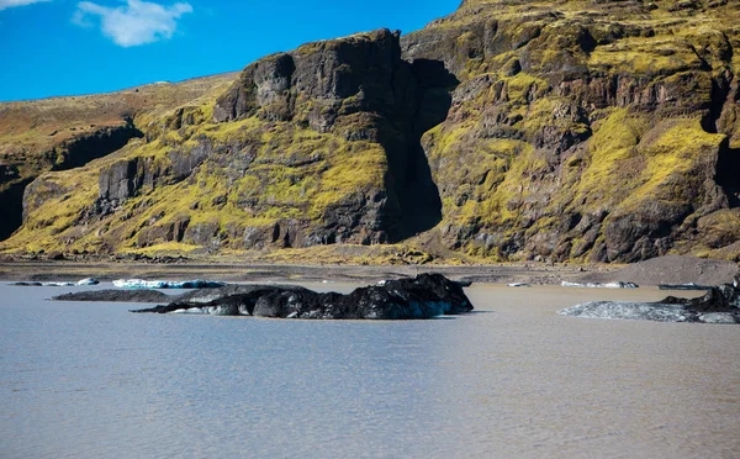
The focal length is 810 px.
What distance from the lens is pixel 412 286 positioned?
128 feet

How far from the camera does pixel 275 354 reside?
22.2 meters

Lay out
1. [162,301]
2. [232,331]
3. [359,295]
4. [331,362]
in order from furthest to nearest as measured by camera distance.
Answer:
[162,301] → [359,295] → [232,331] → [331,362]

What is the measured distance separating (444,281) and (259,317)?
12077 millimetres

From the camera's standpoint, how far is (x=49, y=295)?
52531mm

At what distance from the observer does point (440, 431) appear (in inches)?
530

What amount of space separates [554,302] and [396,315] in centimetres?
1889

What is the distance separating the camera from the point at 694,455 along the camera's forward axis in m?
12.1

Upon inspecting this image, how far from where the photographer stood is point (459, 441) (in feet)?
42.1

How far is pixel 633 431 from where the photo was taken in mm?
13492

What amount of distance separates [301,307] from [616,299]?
27269 millimetres

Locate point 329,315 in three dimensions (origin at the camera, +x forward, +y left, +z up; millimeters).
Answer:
(34375, 1700, -3635)

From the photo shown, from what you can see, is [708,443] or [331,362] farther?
[331,362]

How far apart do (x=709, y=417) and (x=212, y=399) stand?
9273mm

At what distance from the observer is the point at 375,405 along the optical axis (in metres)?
15.4

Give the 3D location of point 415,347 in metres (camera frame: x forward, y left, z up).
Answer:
(24.34, -1.35, -3.54)

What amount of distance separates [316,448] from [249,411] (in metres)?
2.79

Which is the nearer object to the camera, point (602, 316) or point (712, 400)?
point (712, 400)

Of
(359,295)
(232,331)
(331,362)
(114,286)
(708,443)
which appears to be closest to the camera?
(708,443)

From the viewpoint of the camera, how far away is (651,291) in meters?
67.6

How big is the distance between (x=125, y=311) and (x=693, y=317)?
25709mm

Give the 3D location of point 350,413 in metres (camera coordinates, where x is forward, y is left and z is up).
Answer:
(14.62, 0.34, -3.32)
